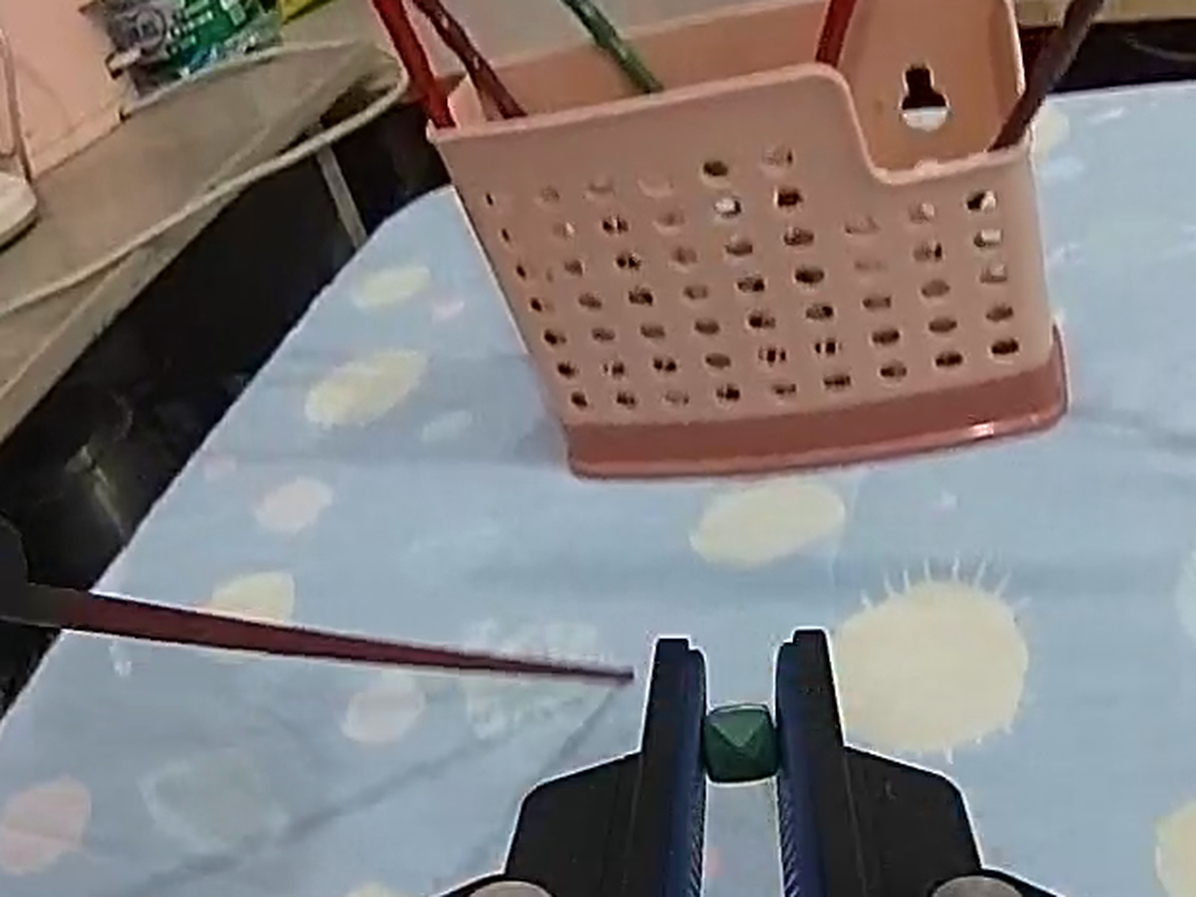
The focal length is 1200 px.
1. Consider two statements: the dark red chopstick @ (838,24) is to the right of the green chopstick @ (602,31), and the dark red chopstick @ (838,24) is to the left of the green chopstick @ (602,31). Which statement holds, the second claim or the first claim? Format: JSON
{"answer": "the first claim"}
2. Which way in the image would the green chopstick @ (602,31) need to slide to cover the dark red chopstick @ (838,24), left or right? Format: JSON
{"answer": "right"}
